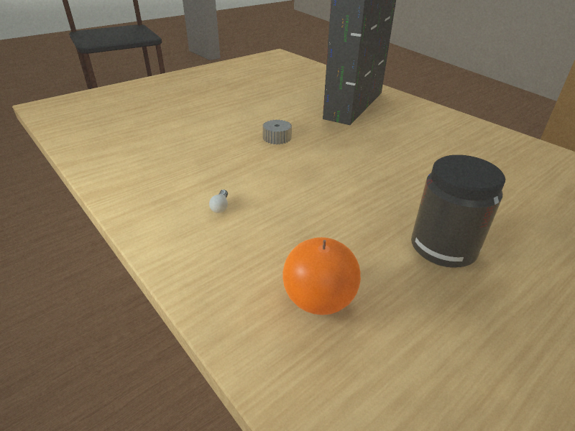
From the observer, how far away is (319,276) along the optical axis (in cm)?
36.4

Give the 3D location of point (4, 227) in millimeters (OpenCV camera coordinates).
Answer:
(-1149, 48, 1633)

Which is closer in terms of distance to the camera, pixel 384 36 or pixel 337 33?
pixel 337 33

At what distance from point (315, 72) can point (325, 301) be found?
782 mm

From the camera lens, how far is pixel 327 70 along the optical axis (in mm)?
727

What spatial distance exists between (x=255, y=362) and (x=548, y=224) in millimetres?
426

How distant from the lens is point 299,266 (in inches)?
14.69

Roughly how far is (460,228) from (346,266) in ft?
0.461

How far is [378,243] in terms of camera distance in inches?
19.48

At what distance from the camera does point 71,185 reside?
0.590 meters

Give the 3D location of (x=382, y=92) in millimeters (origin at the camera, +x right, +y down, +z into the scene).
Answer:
(215, -278, 907)

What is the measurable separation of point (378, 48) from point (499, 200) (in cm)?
47.9

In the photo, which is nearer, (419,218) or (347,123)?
(419,218)

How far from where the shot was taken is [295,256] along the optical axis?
38.3 cm

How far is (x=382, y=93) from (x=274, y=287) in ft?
2.068

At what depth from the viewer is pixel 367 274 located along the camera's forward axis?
0.452 meters

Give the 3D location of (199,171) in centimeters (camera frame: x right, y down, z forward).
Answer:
(-13.7, -6.9, 62.4)

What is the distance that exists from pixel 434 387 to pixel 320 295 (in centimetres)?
12.4

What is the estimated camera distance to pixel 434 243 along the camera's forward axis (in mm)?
446

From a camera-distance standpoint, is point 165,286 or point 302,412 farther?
point 165,286

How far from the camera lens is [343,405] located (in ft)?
1.089

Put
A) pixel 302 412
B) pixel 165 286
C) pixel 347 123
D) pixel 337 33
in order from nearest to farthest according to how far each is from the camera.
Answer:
pixel 302 412
pixel 165 286
pixel 337 33
pixel 347 123

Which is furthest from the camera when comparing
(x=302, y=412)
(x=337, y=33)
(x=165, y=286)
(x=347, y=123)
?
(x=347, y=123)
